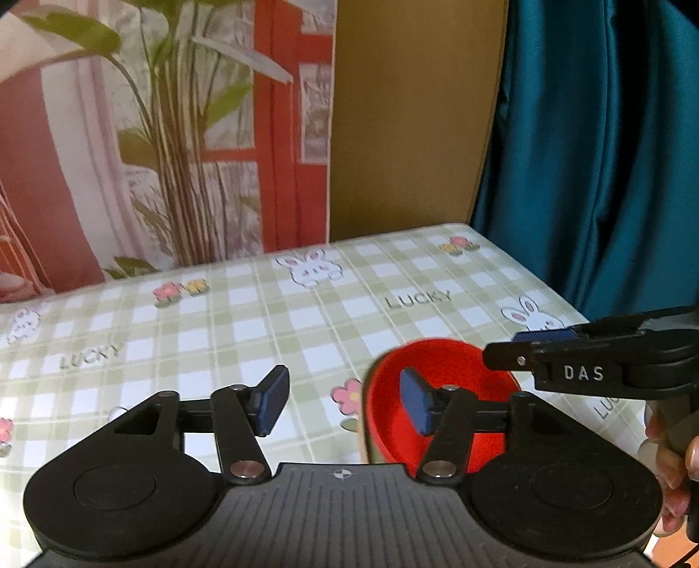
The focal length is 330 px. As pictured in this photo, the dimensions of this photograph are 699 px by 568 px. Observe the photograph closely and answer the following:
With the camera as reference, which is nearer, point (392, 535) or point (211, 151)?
point (392, 535)

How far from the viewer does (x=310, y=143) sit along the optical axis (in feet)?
1.406

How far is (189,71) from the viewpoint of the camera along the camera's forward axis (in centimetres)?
29.5

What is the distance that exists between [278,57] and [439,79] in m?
0.262

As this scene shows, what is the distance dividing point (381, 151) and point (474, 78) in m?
0.219

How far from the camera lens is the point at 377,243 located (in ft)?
1.706

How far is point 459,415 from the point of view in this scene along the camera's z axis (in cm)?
8.0

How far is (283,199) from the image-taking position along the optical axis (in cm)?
46.7

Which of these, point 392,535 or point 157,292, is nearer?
point 392,535

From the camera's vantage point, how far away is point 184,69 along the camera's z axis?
290mm

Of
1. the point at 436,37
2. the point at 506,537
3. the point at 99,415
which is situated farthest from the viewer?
the point at 436,37

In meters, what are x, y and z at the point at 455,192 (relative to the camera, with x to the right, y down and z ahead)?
(0.221, -0.191, 0.570)

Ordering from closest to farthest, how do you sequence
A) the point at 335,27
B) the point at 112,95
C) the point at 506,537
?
the point at 506,537 < the point at 112,95 < the point at 335,27

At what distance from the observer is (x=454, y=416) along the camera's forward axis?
0.080 m

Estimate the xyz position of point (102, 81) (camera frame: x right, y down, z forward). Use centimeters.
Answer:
(-28.9, -25.8, 24.7)

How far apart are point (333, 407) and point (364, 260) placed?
24.9cm

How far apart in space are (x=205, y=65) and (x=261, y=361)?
36.0cm

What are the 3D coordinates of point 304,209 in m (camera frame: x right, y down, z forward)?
(-0.056, -0.129, 0.489)

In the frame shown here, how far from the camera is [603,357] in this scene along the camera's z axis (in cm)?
10.2

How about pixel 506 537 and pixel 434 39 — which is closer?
pixel 506 537

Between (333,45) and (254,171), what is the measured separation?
0.693 ft

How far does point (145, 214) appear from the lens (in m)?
0.402

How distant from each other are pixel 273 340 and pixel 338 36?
40.8 cm
